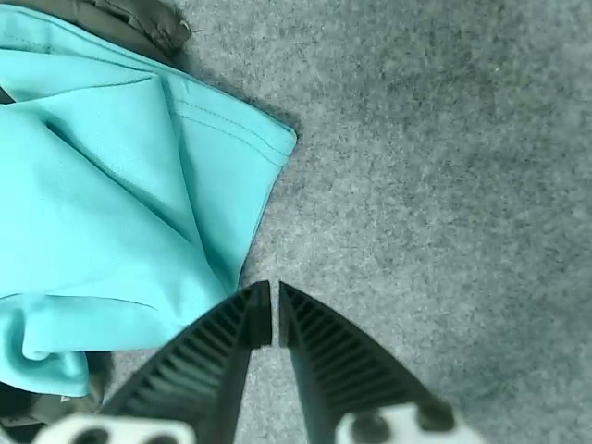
Operator: Tell me the distance from the viewpoint to the spot at pixel (x=330, y=132). Tell me briefly.
Robot: About 178 millimetres.
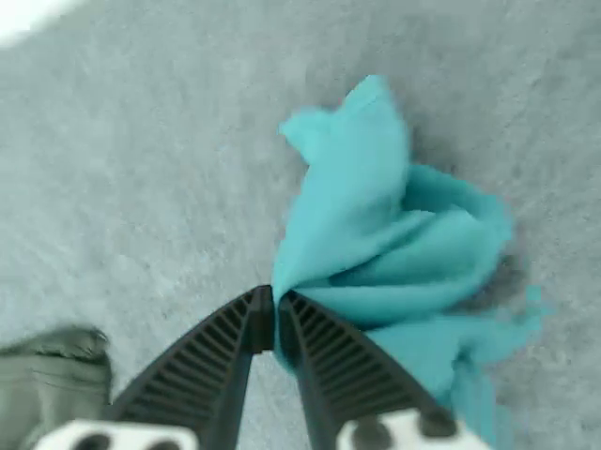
Operator: Tell me the distance from the viewpoint to the spot at pixel (x=577, y=163). Tell me briefly.
Robot: About 247 millimetres.
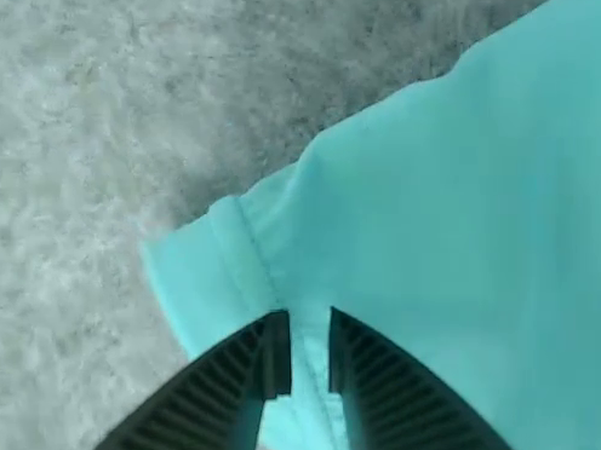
Operator: Tell me the distance from the viewpoint to the spot at pixel (x=479, y=74). Tell me briefly.
Robot: About 132 millimetres.
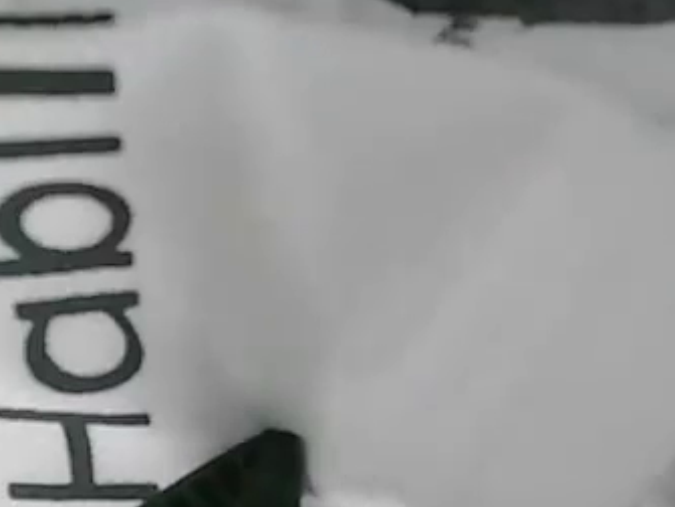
Operator: Tell me the distance from the viewpoint to the spot at pixel (x=289, y=491). Tell me briefly.
Robot: About 145 millimetres.
